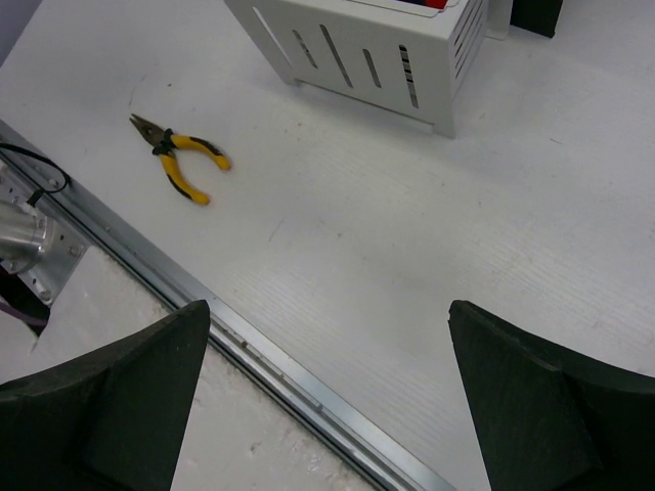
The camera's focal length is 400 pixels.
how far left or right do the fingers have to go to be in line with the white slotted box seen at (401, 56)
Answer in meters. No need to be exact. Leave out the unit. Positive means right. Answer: +0.05
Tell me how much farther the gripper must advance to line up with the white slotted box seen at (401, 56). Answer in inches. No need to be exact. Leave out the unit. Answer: 8
